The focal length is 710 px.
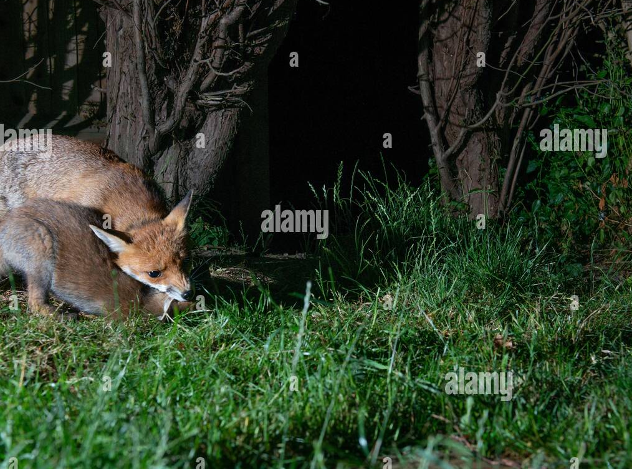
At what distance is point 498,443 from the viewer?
3041 millimetres

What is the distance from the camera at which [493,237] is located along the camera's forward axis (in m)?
6.30

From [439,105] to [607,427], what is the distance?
195 inches

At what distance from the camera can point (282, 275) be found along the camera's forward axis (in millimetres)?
6050

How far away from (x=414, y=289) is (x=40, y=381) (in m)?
2.80

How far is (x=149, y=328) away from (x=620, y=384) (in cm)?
273

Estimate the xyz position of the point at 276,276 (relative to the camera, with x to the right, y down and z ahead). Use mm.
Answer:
(-336, 357, 6013)

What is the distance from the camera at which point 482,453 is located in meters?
2.98

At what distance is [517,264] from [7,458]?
422 centimetres

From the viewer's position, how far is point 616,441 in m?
3.00

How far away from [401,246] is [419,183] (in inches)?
112

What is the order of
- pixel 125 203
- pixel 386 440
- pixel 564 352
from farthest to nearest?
1. pixel 125 203
2. pixel 564 352
3. pixel 386 440

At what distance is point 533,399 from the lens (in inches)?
137

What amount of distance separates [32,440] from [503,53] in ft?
20.5

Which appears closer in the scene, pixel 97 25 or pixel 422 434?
pixel 422 434

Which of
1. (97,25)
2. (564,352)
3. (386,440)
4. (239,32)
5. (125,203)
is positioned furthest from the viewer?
(97,25)

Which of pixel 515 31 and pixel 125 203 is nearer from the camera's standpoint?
pixel 125 203

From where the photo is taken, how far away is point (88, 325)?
14.4 ft

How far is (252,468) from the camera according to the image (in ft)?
9.00

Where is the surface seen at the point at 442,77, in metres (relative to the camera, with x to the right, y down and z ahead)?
(1.32, -1.64, 7.51)

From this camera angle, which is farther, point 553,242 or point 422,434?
point 553,242

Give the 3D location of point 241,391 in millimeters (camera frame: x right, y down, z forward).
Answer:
(-373, 785, 3531)

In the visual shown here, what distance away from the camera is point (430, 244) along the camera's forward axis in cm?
618
